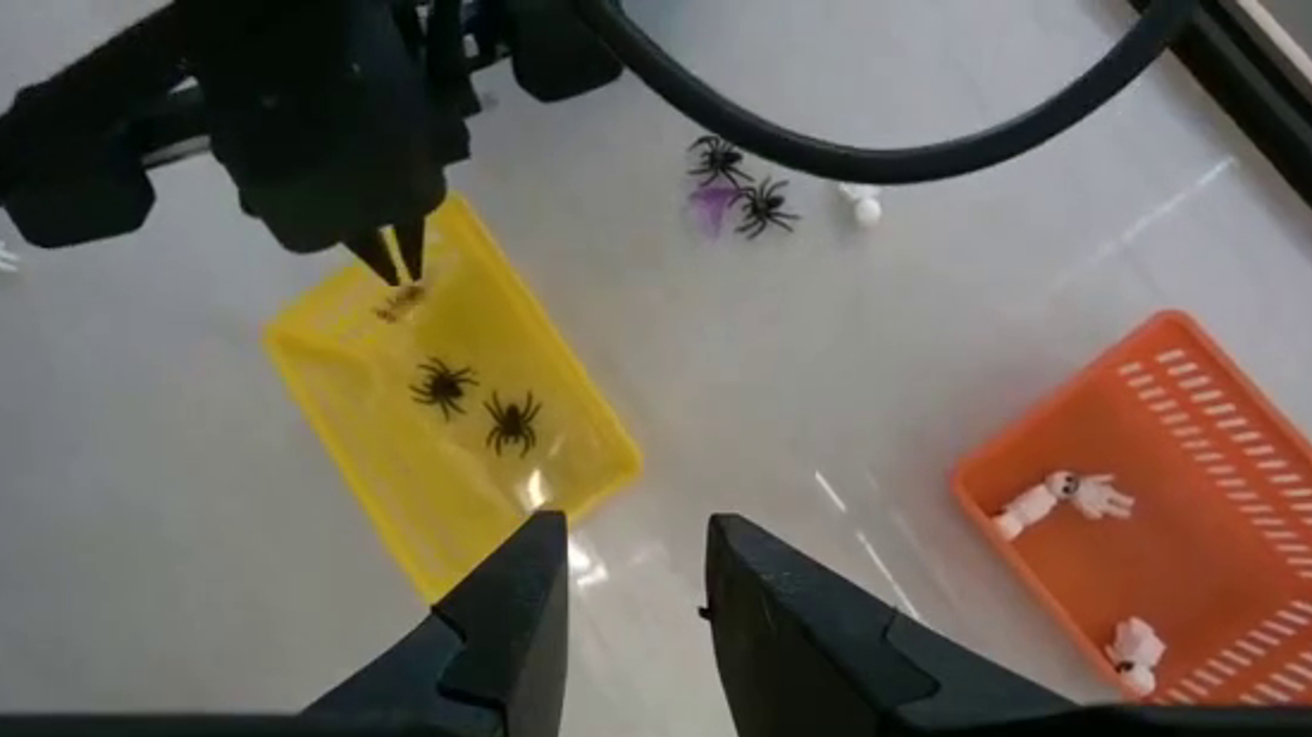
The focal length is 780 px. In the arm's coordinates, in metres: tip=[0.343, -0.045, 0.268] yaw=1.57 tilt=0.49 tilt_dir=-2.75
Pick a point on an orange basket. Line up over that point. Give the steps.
Orange basket: at (1224, 559)
Spot straight below the gripper: (718, 513)
Gap right in the image ≈ 0.221 m
Gap up in the image ≈ -0.019 m
Image right, in the arm's axes = (cos(yaw), sin(yaw)) = (cos(1.57), sin(1.57)) = (0.001, 1.000)
Image up, in the arm's axes = (-sin(yaw), cos(yaw)) = (-1.000, 0.001)
Move = gap right × image right + gap up × image up = 0.221 × (0.001, 1.000) + (-0.019) × (-1.000, 0.001) = (0.019, 0.221) m
Target = tip + move = (0.343, -0.045) + (0.019, 0.221) = (0.362, 0.176) m
Length of the move = √(0.019² + 0.221²) = 0.222 m
Lined up already (within 0.02 m)? 0.222 ≥ 0.02, so no
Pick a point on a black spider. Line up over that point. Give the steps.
Black spider: at (516, 418)
Spot straight below the gripper: (718, 513)
Gap right in the image ≈ -0.098 m
Gap up in the image ≈ 0.046 m
Image right, in the arm's axes = (cos(yaw), sin(yaw)) = (cos(1.57), sin(1.57)) = (0.001, 1.000)
Image up, in the arm's axes = (-sin(yaw), cos(yaw)) = (-1.000, 0.001)
Move = gap right × image right + gap up × image up = -0.098 × (0.001, 1.000) + 0.046 × (-1.000, 0.001) = (-0.046, -0.098) m
Target = tip + move = (0.343, -0.045) + (-0.046, -0.098) = (0.297, -0.143) m
Length of the move = √((-0.046)² + (-0.098)²) = 0.108 m
Lined up already (within 0.02 m)? 0.108 ≥ 0.02, so no
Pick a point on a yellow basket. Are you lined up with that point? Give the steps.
Yellow basket: at (452, 485)
Spot straight below the gripper: (718, 513)
Gap right in the image ≈ -0.131 m
Gap up in the image ≈ 0.013 m
Image right, in the arm's axes = (cos(yaw), sin(yaw)) = (cos(1.57), sin(1.57)) = (0.001, 1.000)
Image up, in the arm's axes = (-sin(yaw), cos(yaw)) = (-1.000, 0.001)
Move = gap right × image right + gap up × image up = -0.131 × (0.001, 1.000) + 0.013 × (-1.000, 0.001) = (-0.013, -0.131) m
Target = tip + move = (0.343, -0.045) + (-0.013, -0.131) = (0.330, -0.176) m
Length of the move = √((-0.013)² + (-0.131)²) = 0.132 m
Lined up (within 0.02 m)? 0.132 ≥ 0.02, so no
